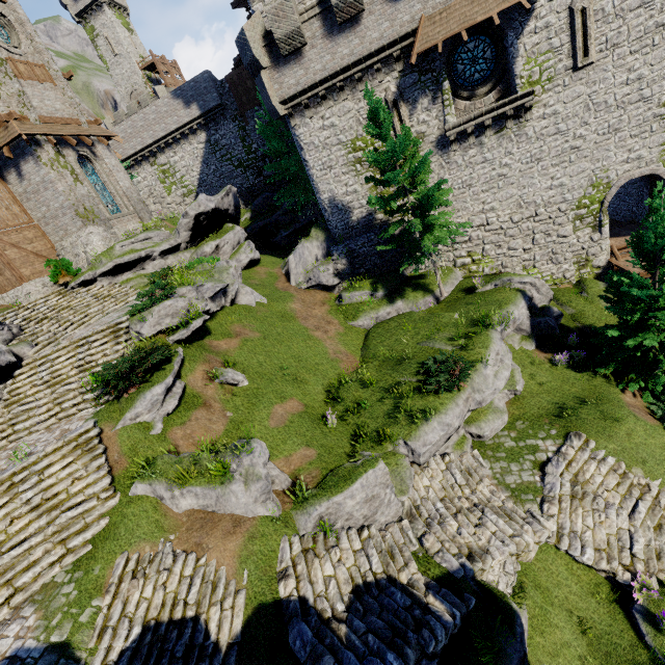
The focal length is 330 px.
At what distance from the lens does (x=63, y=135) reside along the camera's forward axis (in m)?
19.5

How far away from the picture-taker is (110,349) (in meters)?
12.6

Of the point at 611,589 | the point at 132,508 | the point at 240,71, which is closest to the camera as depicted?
the point at 132,508

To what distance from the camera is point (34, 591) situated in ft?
25.4

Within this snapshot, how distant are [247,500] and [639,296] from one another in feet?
50.6

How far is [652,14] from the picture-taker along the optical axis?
47.4 feet

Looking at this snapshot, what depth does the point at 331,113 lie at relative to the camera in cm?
1800

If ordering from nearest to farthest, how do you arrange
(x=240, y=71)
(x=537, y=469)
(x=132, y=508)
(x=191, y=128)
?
1. (x=132, y=508)
2. (x=537, y=469)
3. (x=240, y=71)
4. (x=191, y=128)

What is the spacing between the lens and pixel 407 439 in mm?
11727

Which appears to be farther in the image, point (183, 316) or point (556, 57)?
point (556, 57)

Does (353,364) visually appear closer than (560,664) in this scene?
No

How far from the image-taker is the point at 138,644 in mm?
6840

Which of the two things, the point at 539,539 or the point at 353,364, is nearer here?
the point at 539,539

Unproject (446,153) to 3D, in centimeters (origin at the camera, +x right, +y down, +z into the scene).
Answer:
(619, -975, 1809)

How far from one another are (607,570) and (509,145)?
1854 centimetres

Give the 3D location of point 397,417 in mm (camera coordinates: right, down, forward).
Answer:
(2460, 3207, 12594)

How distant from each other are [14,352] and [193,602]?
499 inches

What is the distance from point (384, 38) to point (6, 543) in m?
23.3

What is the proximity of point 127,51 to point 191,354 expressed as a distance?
59.9 m

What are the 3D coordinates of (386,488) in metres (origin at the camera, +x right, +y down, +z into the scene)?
(1.65, 4.81, 10.23)

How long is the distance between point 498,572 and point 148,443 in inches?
423

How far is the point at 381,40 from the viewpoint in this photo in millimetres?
15898

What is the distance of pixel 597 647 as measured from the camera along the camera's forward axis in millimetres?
8750
